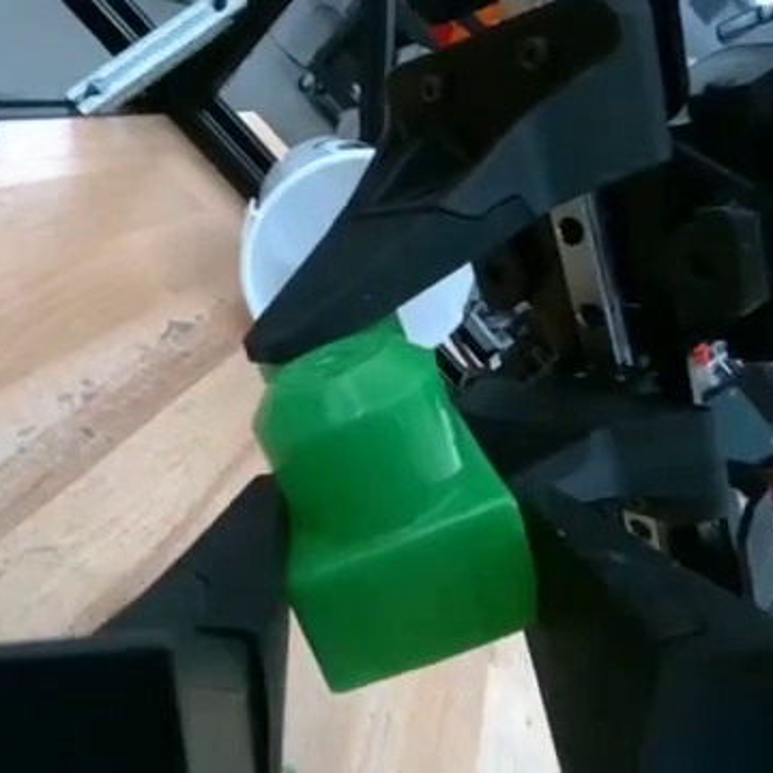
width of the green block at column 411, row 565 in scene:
0.028 meters
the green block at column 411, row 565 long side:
0.045 meters
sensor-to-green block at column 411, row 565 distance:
0.088 meters
